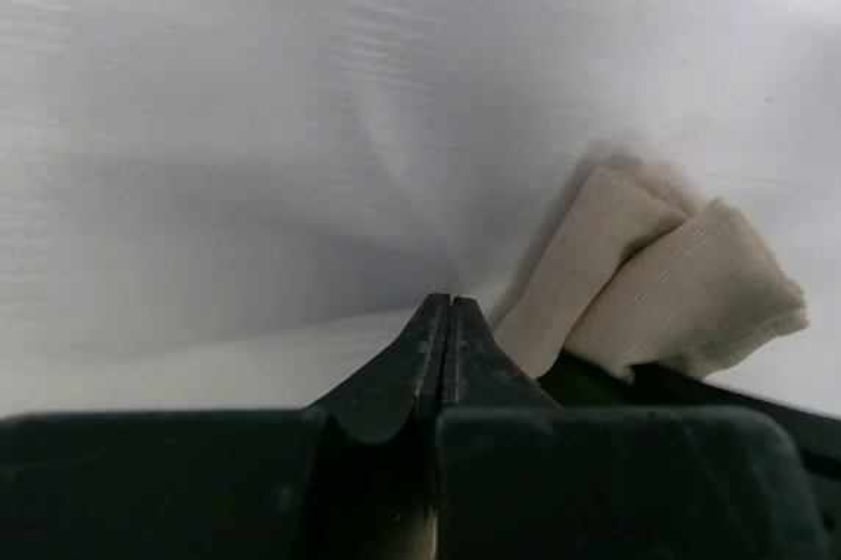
From the jaws, how far left or right is the cloth at (641, 278)? Tell me briefly.

Maybe 4.9 cm to the right.

depth of the cloth at (641, 278)
Tell me briefly.

It's roughly 14.7 cm from the lens.

